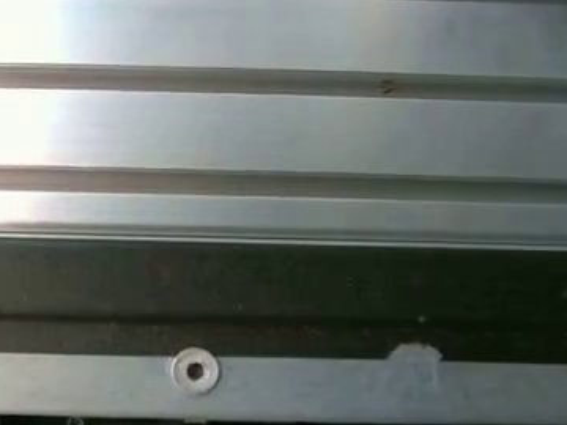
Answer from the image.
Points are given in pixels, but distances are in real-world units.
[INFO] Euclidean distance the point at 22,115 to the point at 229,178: 8.3 cm.
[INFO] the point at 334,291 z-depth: 6.6 cm.
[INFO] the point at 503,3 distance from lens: 25.8 cm.
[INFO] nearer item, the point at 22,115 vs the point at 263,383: The point at 263,383.
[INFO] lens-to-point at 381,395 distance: 6.5 cm.
